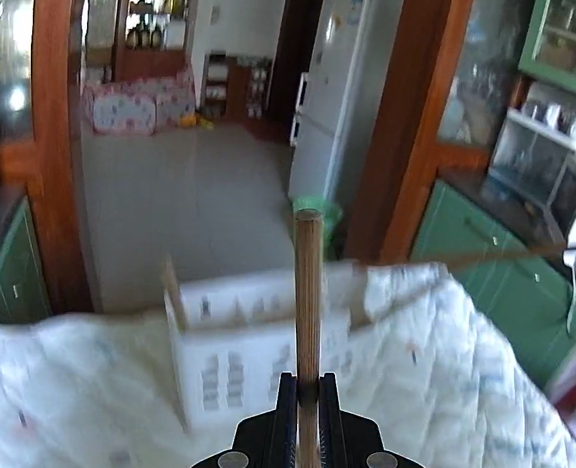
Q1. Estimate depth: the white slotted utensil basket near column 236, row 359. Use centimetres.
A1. 29.8cm.

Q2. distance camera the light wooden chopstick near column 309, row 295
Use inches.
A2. 4.2in.

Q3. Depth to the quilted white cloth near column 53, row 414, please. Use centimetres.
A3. 32.3cm.

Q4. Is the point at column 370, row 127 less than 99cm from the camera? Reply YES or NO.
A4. NO.

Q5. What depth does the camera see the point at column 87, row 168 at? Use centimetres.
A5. 281.0cm.

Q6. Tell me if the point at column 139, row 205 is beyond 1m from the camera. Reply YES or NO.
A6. YES.

